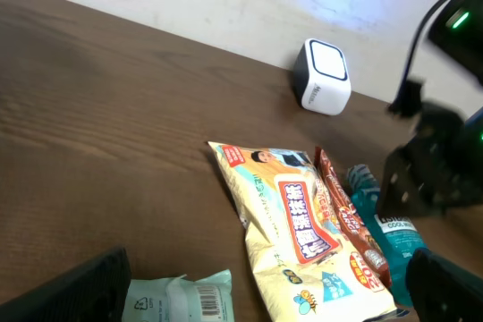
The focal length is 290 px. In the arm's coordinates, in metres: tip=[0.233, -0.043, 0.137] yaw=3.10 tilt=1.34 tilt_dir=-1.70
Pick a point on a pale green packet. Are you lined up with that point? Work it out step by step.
Pale green packet: at (173, 300)
Where the gripper would land if lowered vertically: below the picture
Error right in the picture: about -0.016 m
Error up in the picture: about 0.035 m
Picture right, in the arm's axes = (cos(yaw), sin(yaw)) = (cos(3.10), sin(3.10)) = (-0.999, 0.042)
Picture up, in the arm's axes = (-sin(yaw), cos(yaw)) = (-0.042, -0.999)
Move = error right * picture right + error up * picture up = -0.016 * (-0.999, 0.042) + 0.035 * (-0.042, -0.999) = (0.015, -0.036) m
Target = tip + move = (0.233, -0.043) + (0.015, -0.036) = (0.248, -0.079) m
Distance to move = sqrt(0.015^2 + (-0.036)^2) = 0.039 m
Lined up (within 0.02 m)? 0.039 >= 0.02, so no
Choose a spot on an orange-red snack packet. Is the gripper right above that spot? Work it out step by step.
Orange-red snack packet: at (352, 227)
Where the gripper would land if lowered vertically: below the picture
Error right in the picture: about 0.146 m
Error up in the picture: about 0.140 m
Picture right, in the arm's axes = (cos(yaw), sin(yaw)) = (cos(3.10), sin(3.10)) = (-0.999, 0.042)
Picture up, in the arm's axes = (-sin(yaw), cos(yaw)) = (-0.042, -0.999)
Move = error right * picture right + error up * picture up = 0.146 * (-0.999, 0.042) + 0.140 * (-0.042, -0.999) = (-0.152, -0.134) m
Target = tip + move = (0.233, -0.043) + (-0.152, -0.134) = (0.081, -0.177) m
Distance to move = sqrt((-0.152)^2 + (-0.134)^2) = 0.203 m
Lined up (within 0.02 m)? 0.203 >= 0.02, so no
